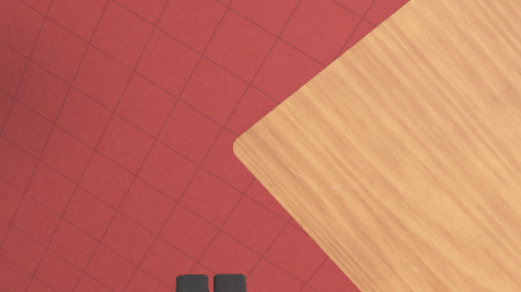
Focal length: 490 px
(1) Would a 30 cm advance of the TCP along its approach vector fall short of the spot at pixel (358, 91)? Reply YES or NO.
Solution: NO.
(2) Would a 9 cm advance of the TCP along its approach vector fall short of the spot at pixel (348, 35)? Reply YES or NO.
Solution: YES.
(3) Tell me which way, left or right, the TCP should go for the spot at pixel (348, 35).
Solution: right
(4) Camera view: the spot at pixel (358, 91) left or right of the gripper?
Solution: right
